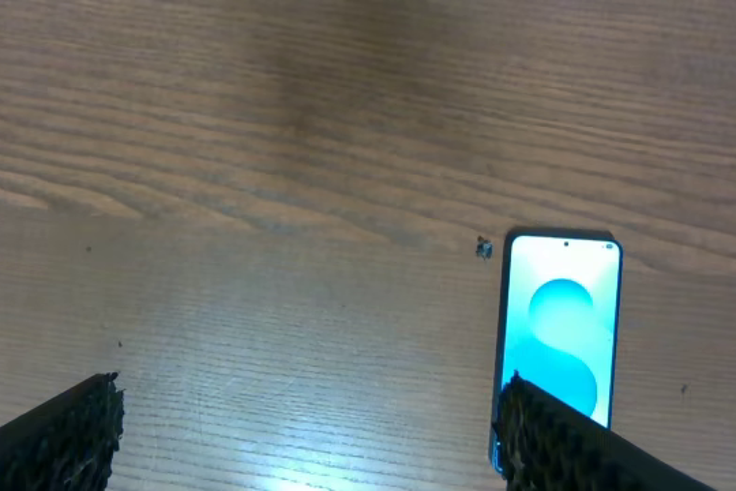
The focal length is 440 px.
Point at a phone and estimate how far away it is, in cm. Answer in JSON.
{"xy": [562, 261], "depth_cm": 28.3}
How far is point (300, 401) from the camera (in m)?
0.289
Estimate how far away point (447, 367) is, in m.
0.291
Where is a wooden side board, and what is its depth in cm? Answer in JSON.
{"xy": [299, 349], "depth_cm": 28.8}
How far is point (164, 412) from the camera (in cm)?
28.6
